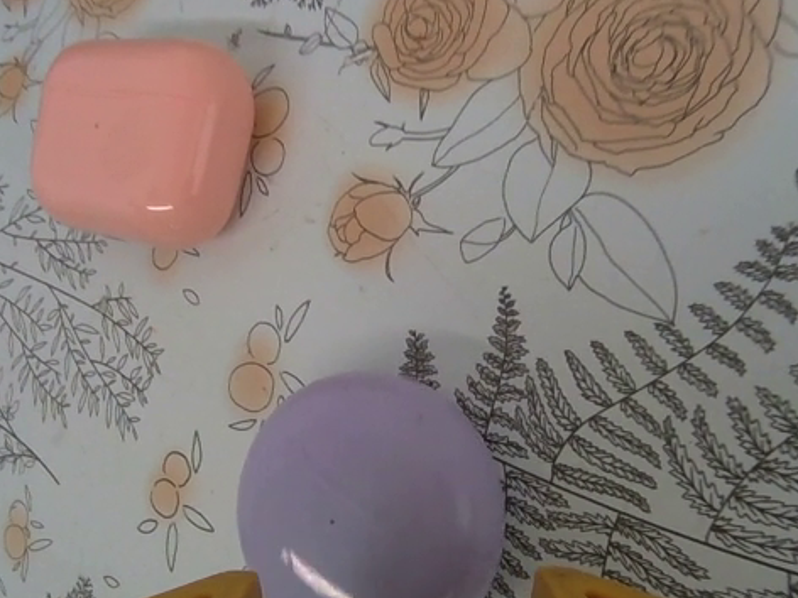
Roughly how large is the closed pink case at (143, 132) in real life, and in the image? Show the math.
Actual span ≈ 4.3 cm
Endpoints: (125, 236), (161, 38)
Span in pixels = √((161 − 125)² + (236 − 38)²) = 201 px
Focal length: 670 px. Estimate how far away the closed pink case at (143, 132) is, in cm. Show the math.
Distance = focal length × actual span / span in pixels = 670 × 4.3 / 201 = 14.3 cm
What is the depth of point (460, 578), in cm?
10.3
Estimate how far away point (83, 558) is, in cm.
17.1
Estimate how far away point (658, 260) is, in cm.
10.7
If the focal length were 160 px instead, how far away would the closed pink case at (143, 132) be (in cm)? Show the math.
Distance = focal length × actual span / span in pixels = 160 × 4.3 / 201 = 3.4 cm
